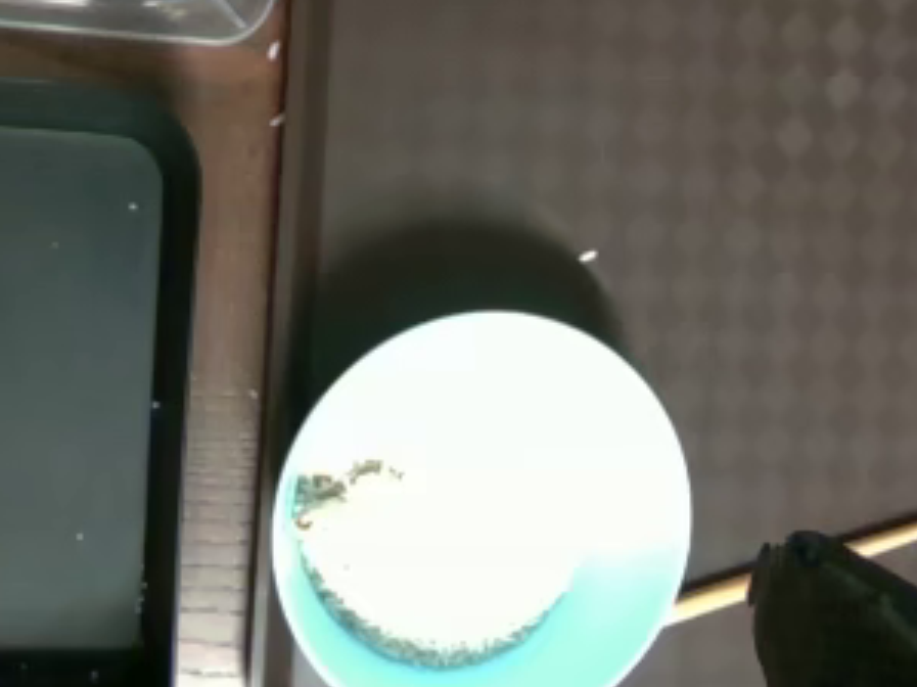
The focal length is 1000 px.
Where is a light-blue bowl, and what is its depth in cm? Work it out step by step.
Location: (483, 378)
Edge pixels: (274, 529), (688, 529)
Size in pixels = 688 - 274 = 414 px
Physical size ~ 11.9 cm
Distance = focal length * physical size / size in pixels = 1000 * 11.9 / 414 = 28.7 cm
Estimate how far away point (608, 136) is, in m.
0.330
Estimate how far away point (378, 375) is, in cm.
30.2
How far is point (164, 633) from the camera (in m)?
0.303
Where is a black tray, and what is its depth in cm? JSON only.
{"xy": [53, 682], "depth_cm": 29.9}
